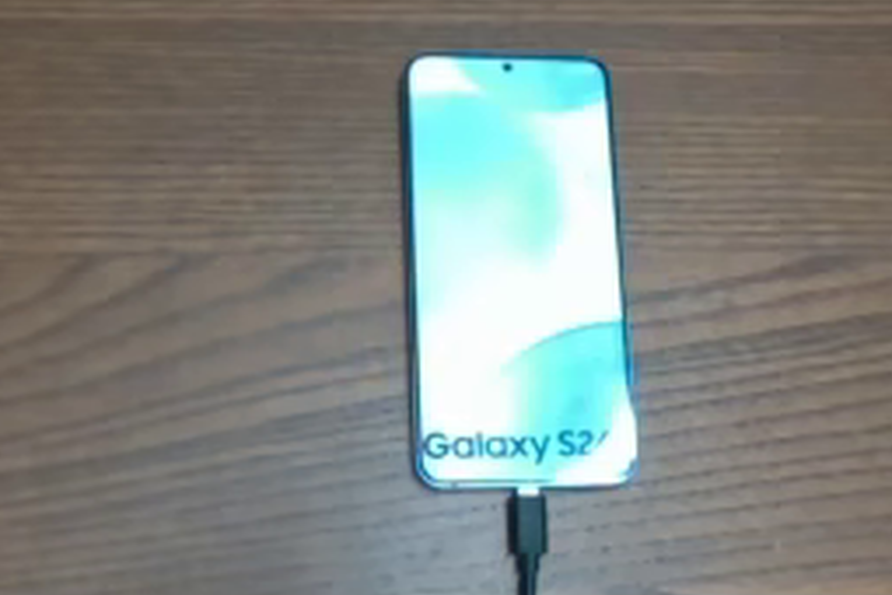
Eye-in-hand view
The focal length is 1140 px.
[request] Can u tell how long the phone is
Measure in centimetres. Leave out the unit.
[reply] 15.6
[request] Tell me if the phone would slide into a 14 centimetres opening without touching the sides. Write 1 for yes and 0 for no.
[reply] 1
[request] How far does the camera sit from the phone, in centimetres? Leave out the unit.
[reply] 38.6
